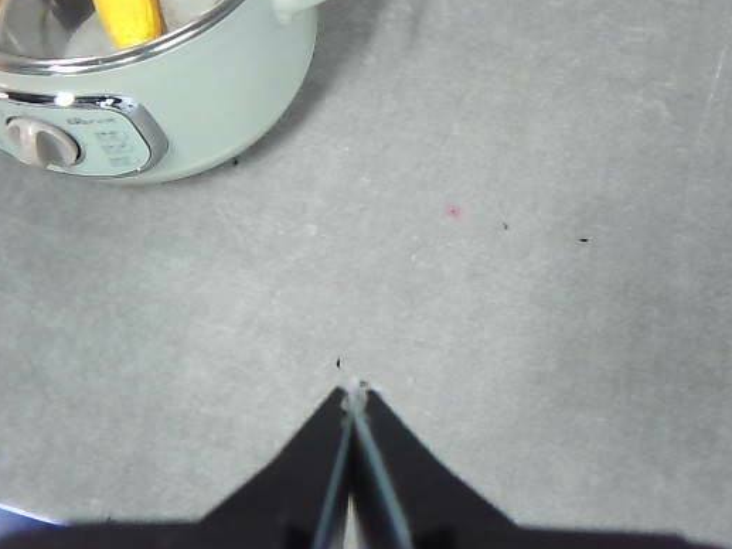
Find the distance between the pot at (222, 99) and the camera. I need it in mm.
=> It's 377 mm away.
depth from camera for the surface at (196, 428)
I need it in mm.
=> Roughly 391 mm.
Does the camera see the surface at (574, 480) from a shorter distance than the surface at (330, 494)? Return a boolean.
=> false
